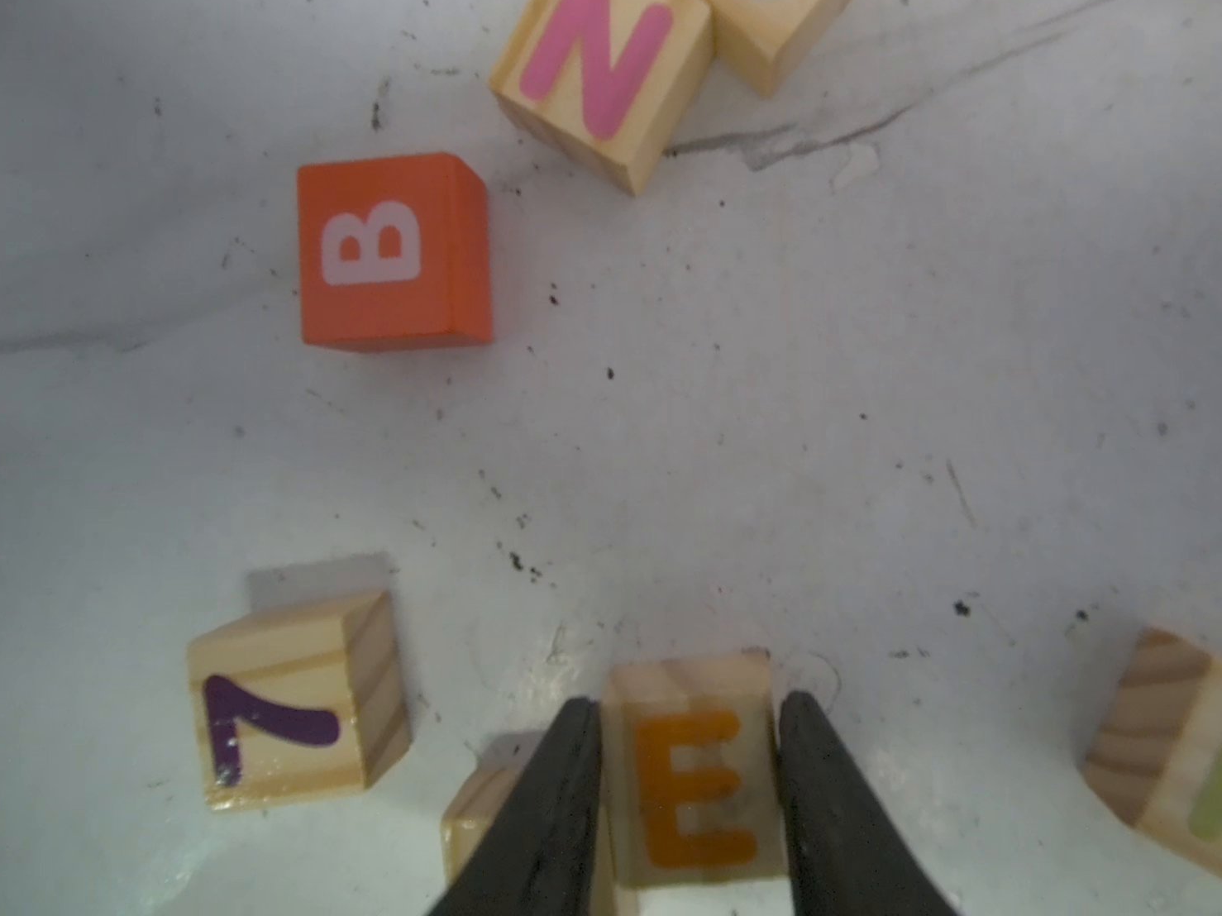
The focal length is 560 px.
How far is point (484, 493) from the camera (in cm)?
11.0
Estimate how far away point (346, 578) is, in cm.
11.2
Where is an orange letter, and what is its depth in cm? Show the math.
Location: (718, 848)
Endpoints: (641, 799), (740, 785)
Size in pixels = sqrt((740 - 641)^2 + (799 - 785)^2) = 100 px
Real size ≈ 1.6 cm
Depth = focal length * real size / size in pixels = 560 * 1.6 / 100 = 9.0 cm
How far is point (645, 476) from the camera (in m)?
0.108
